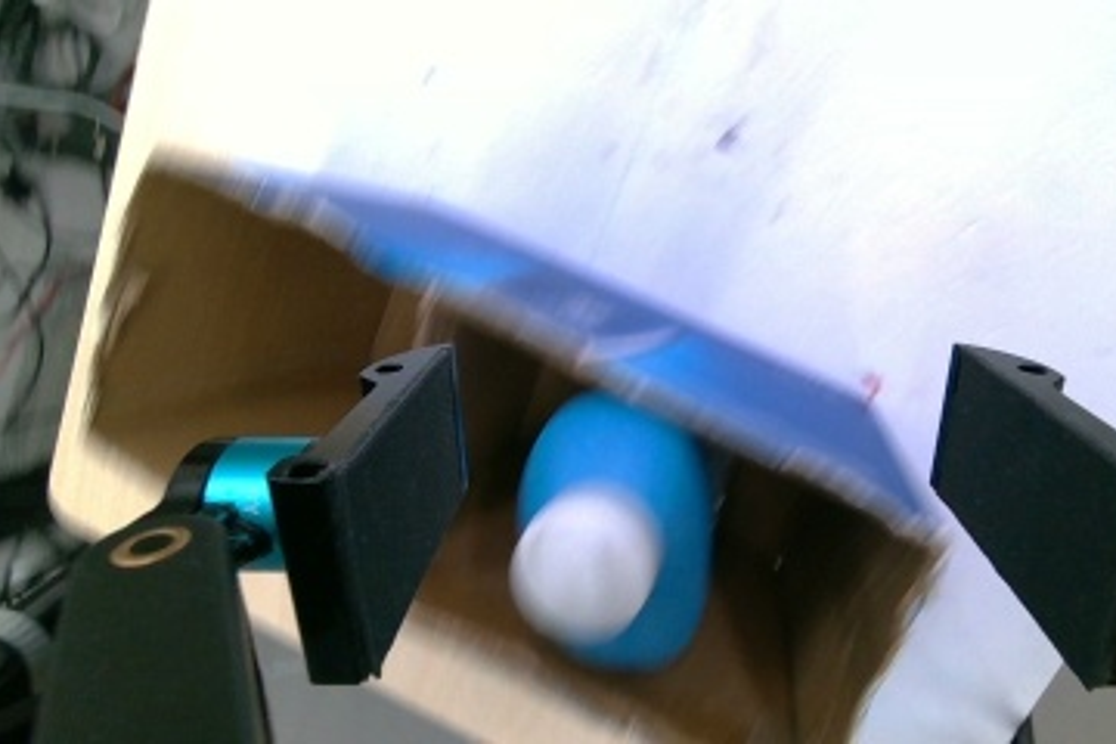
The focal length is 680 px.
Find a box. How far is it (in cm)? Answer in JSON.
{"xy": [286, 274], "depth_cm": 27.3}
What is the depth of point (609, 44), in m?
0.319
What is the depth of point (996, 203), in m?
0.301
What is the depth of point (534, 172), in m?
0.336
